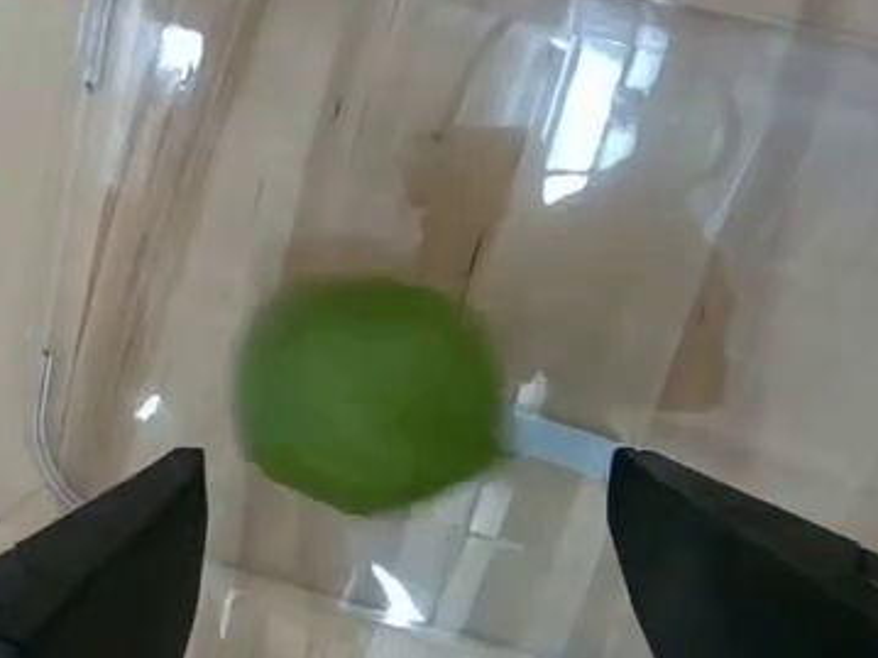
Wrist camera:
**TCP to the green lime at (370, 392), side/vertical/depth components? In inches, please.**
0.2 inches left, 0.0 inches up and 1.1 inches forward

